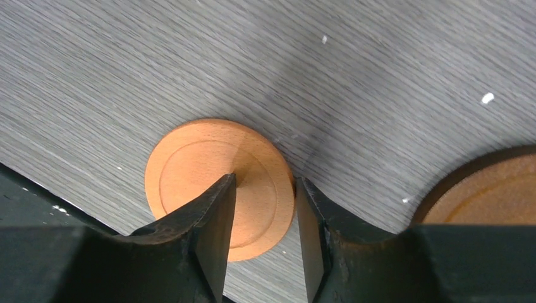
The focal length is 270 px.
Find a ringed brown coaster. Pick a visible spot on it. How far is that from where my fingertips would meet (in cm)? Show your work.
Where the fingertips would meet: pixel (264, 183), depth ≈ 14.9 cm
Ringed brown coaster: pixel (211, 148), depth ≈ 14.9 cm
Ahead = object depth − fingertip depth = 14.9 − 14.9 = 0.0 cm
Right of the fingertips ≈ -2.9 cm
Down from the fingertips ≈ -1.9 cm
Total distance = √(ahead² + right² + down²) = √(0.0² + (-2.9)² + (-1.9)²) = 3.5 cm
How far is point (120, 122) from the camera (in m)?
0.158
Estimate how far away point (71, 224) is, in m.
0.189
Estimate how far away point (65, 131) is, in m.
0.166
